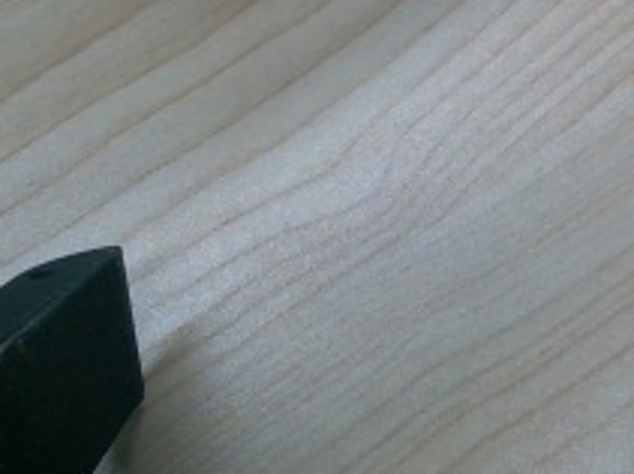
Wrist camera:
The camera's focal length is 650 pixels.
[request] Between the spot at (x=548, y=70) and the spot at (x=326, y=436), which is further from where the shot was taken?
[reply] the spot at (x=548, y=70)
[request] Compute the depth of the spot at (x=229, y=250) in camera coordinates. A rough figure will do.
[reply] 11 cm, roughly.
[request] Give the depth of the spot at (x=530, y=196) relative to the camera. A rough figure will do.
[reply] Around 11 cm.
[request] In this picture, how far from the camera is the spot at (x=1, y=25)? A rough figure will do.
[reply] About 14 cm from the camera.
